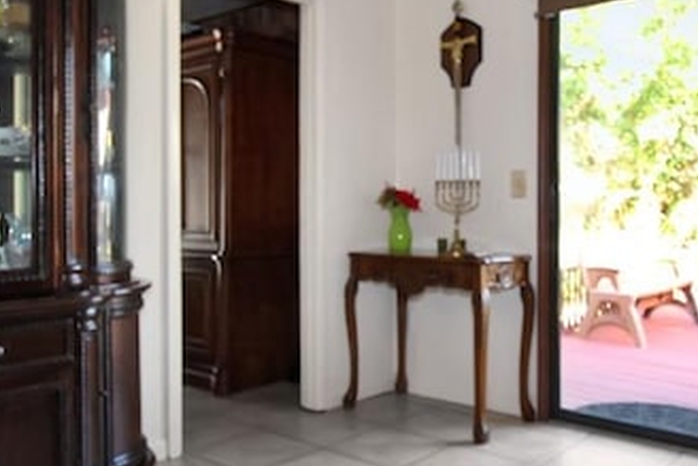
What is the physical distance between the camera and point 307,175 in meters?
4.04

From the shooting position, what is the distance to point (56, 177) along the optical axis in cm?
242

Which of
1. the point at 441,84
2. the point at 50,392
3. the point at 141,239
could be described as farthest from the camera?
the point at 441,84

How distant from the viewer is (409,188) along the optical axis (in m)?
4.36

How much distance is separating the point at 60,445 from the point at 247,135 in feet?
8.35

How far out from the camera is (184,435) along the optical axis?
3.64 meters

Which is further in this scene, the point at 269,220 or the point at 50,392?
the point at 269,220

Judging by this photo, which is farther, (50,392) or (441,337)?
(441,337)

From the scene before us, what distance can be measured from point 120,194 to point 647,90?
2.41 m

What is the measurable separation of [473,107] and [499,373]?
1.45 meters

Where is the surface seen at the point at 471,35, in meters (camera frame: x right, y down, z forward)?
(0.66, -1.05, 4.04)

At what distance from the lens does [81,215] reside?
2.49m

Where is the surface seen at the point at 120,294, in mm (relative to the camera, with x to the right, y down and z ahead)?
(-800, 222, 2653)

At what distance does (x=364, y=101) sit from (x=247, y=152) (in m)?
0.80

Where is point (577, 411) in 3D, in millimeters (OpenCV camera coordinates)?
(1181, 923, 3699)

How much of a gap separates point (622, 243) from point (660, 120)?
0.61 m

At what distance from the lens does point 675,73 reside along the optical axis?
3396 millimetres

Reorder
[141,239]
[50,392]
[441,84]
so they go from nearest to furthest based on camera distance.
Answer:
1. [50,392]
2. [141,239]
3. [441,84]

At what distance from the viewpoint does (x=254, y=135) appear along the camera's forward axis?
180 inches

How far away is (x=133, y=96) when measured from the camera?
3204 mm

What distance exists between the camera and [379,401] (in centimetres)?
422

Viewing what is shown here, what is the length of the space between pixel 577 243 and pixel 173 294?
2.01 metres

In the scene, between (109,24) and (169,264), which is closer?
(109,24)
